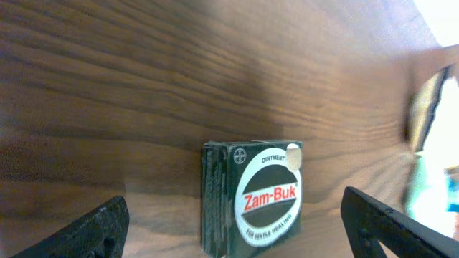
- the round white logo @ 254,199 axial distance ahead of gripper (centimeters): 2.3
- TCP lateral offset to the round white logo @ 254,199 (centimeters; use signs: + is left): -1.4
